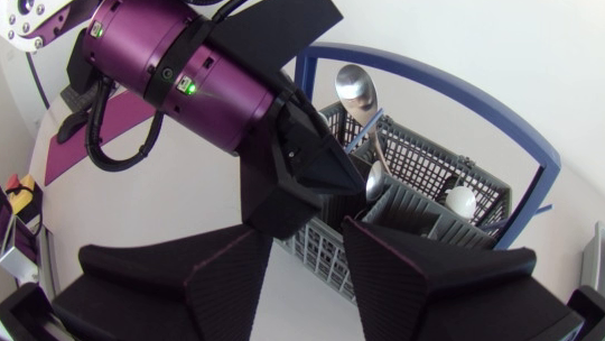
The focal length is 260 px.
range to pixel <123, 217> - 0.313 meters
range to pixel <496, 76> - 0.443 meters
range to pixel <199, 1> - 0.106 meters
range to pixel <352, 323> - 0.225 meters
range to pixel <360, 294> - 0.110 meters
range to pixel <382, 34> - 0.617 meters
